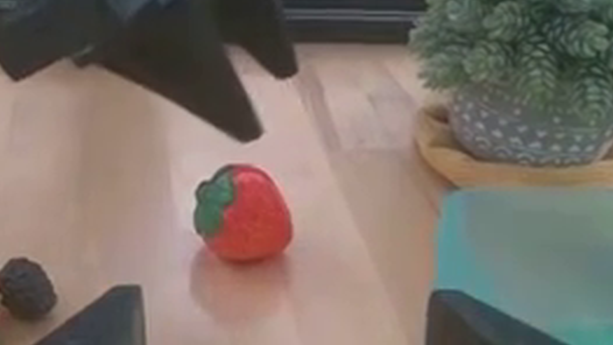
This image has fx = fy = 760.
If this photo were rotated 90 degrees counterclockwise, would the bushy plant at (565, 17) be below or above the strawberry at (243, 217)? Above.
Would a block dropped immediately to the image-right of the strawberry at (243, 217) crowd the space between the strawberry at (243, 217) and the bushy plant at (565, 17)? Yes.
